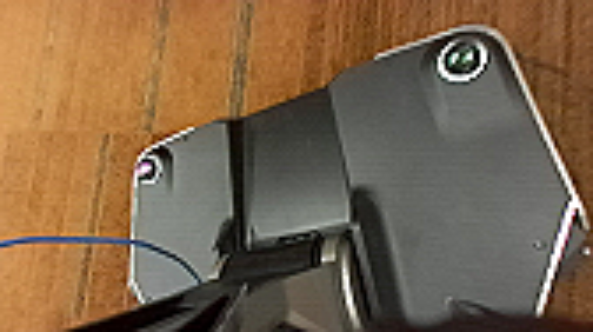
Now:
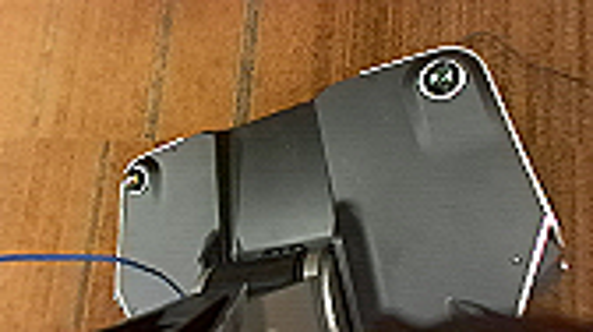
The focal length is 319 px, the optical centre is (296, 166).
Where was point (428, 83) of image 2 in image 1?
[447, 65]
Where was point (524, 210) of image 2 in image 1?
[548, 193]
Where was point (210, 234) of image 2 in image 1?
[223, 223]
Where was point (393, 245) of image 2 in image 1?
[412, 231]
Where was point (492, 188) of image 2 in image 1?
[515, 172]
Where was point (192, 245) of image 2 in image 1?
[206, 233]
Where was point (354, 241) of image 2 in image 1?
[372, 227]
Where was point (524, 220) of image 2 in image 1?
[547, 204]
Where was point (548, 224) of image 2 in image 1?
[573, 207]
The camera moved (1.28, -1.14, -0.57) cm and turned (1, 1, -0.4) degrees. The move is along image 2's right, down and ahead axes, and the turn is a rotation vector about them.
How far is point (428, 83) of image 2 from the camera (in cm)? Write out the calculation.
Same point in image 1: (447, 65)
Lens distortion: small
With the camera's turn undone = (447, 65) rotated by (-1, -1, 0.4) degrees = (440, 73)
Disparity in x = 440 - 428 = 12 px
Pixels from centre = 440 - 296 = 144 px
Depth = (focal length × move right - pixels from centre × move ahead) / disparity = (319 × 1.28 - 144 × (-0.57)) / 12 = (408.32 - (-82.08)) / 12 = 490.4 / 12 = 40.9 cm
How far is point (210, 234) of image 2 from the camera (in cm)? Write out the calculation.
Same point in image 1: (223, 223)
Lens distortion: small
With the camera's turn undone = (223, 223) rotated by (-1, -1, 0.4) degrees = (216, 228)
Disparity in x = 216 - 210 = 6 px, too small to triangulate
Depth by eye ≈ 50.0 cm
